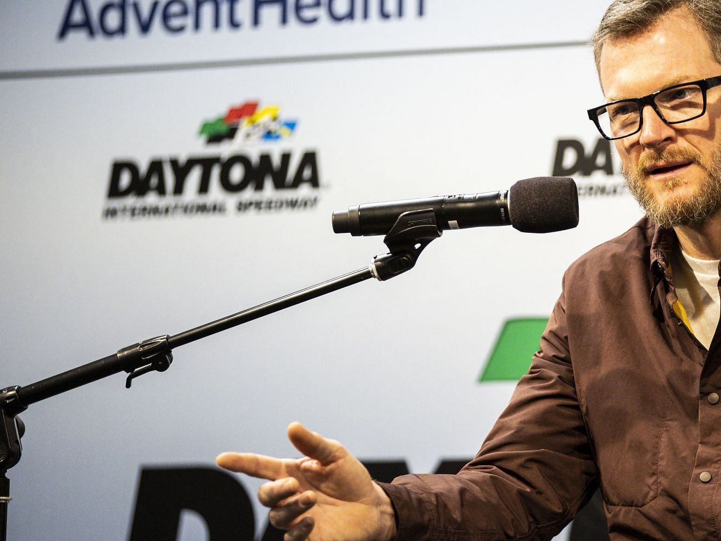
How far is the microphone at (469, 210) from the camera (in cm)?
512.7
